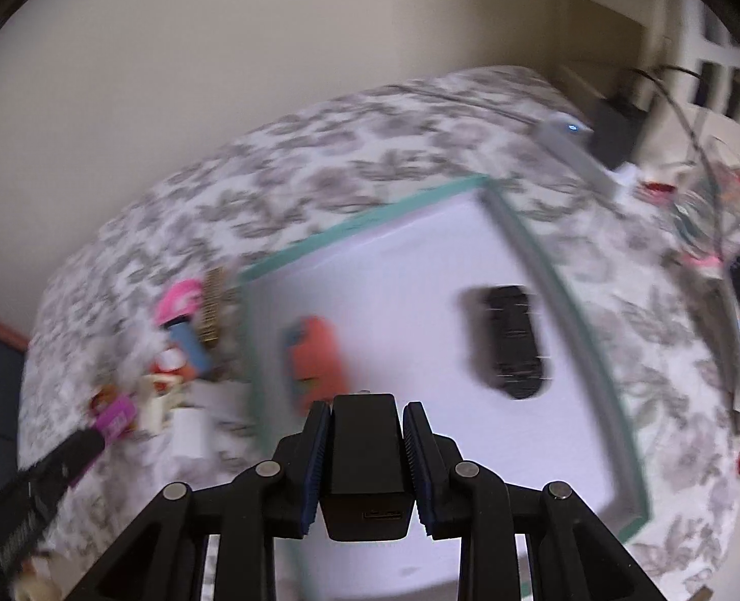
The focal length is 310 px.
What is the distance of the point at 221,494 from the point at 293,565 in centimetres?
17.7

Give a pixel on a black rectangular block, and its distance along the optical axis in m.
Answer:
(363, 457), 0.090 m

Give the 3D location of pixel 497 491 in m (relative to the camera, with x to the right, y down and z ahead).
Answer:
(0.032, 0.046, 0.062)

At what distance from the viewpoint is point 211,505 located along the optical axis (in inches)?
2.33

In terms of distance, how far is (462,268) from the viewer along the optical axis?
0.767ft

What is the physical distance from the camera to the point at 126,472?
0.753 feet

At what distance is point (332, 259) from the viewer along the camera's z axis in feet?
0.876

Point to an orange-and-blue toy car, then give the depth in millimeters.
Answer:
[314,364], 208 millimeters

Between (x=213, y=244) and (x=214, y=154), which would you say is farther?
(x=214, y=154)

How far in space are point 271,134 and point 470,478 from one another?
0.476 meters

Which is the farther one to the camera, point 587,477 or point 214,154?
point 214,154

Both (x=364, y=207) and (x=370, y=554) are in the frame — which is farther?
(x=364, y=207)

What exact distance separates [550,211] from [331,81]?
14.30 inches

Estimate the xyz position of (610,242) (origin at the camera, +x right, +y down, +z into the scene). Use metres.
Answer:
(0.208, -0.055, 0.211)

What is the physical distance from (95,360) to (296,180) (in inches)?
14.89

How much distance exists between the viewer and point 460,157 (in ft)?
0.951

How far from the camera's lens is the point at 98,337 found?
0.336 m

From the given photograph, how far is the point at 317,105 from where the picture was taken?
1.336ft

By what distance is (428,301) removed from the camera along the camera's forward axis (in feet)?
0.750

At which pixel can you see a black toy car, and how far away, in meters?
[512, 340], 0.176 meters

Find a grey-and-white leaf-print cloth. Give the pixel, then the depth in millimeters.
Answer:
(306,137), 372 millimeters
